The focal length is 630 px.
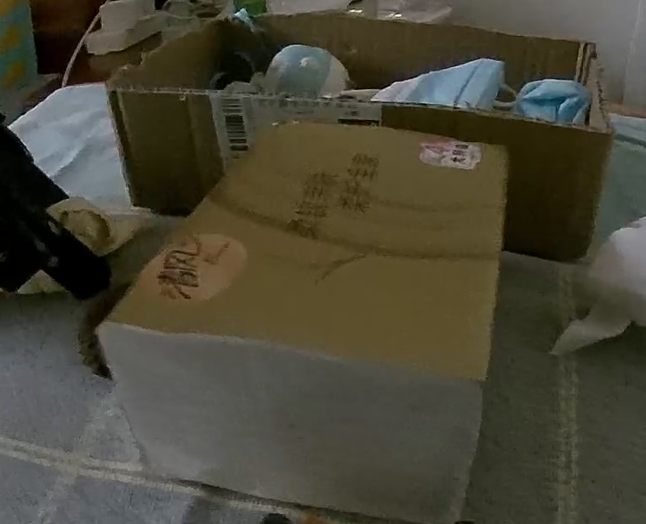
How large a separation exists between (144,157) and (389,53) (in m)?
0.16

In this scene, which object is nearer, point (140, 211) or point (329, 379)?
point (329, 379)

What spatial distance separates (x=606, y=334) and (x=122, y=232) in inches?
8.28

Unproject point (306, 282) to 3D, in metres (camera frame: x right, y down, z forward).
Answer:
(-0.004, 0.005, 0.157)

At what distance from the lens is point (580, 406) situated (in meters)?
0.19

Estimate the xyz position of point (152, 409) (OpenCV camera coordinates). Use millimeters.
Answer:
(-46, 38, 162)

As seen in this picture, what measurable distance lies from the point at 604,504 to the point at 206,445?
0.12m

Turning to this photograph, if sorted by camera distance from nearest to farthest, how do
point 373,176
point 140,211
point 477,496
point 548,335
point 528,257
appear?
point 477,496
point 373,176
point 548,335
point 528,257
point 140,211

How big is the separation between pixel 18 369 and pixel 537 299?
0.21 meters

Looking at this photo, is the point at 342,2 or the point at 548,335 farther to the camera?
the point at 342,2

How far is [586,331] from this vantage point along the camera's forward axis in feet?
0.69

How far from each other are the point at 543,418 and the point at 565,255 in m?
0.10

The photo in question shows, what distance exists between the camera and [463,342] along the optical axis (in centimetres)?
13.9

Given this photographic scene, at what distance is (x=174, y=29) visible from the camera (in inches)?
31.26

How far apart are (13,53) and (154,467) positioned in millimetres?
850

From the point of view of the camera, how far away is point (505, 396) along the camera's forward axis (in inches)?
7.89

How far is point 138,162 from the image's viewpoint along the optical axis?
301 millimetres

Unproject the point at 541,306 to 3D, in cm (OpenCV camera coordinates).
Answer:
(8.5, 1.6, 23.8)

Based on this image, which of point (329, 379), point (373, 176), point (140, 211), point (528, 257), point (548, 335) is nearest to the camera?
point (329, 379)

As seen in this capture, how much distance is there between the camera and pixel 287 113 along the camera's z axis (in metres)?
0.26

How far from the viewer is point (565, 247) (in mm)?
259

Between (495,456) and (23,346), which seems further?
(23,346)

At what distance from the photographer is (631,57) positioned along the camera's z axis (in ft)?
2.83
